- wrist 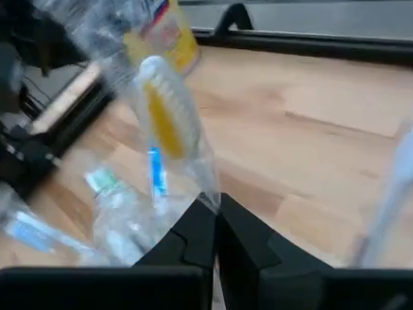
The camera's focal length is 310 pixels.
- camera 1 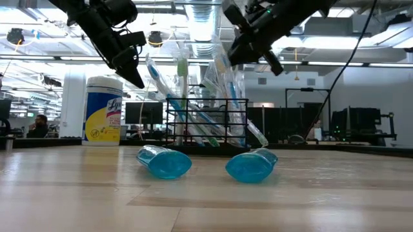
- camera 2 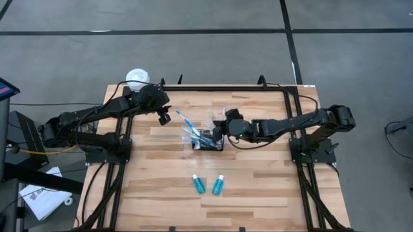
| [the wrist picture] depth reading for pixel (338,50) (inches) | 15.2 |
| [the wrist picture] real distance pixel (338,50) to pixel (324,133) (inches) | 4.8 |
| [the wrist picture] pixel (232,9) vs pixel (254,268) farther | pixel (232,9) |
